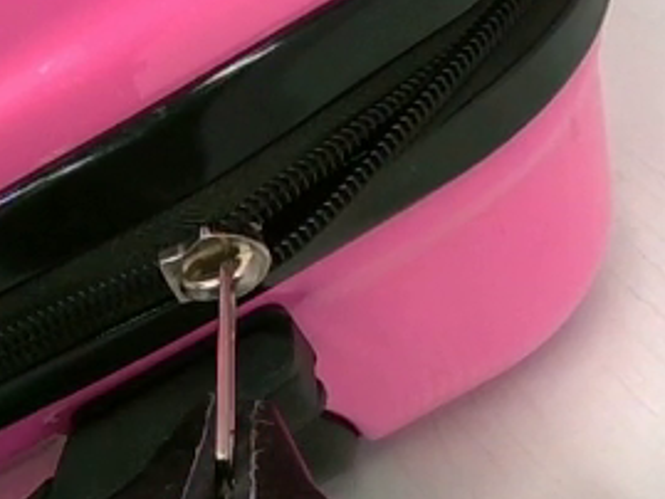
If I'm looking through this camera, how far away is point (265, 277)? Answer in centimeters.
14.9
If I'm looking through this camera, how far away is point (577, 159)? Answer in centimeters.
19.3
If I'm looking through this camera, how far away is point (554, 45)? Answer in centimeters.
16.0
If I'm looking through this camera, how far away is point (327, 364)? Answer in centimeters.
19.0
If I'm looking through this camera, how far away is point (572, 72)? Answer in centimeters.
16.8
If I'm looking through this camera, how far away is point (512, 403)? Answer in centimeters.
25.0
